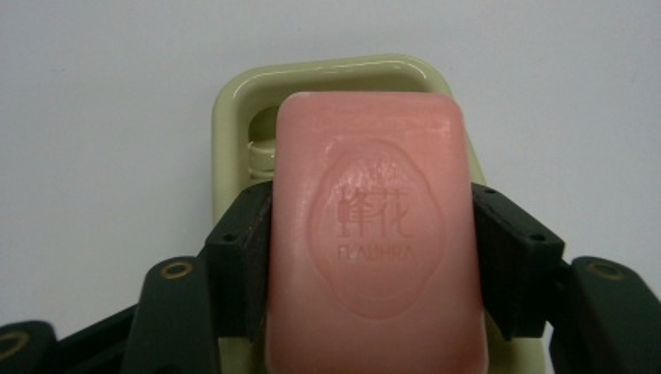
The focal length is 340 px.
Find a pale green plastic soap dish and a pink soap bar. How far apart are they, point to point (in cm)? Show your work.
Pale green plastic soap dish: pixel (253, 94), depth ~ 12.1 cm
Pink soap bar: pixel (374, 312), depth ~ 7.4 cm
Gap in the image plane ~ 7.1 cm
Depth gap = 12.1 - 7.4 = 4.7 cm
Straight-line distance = sqrt(gap in the image plane**2 + depth gap**2) = sqrt(7.1**2 + 4.7**2) = 8.5 cm
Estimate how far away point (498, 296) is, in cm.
7.7
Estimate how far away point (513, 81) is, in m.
0.164
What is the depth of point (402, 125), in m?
0.084
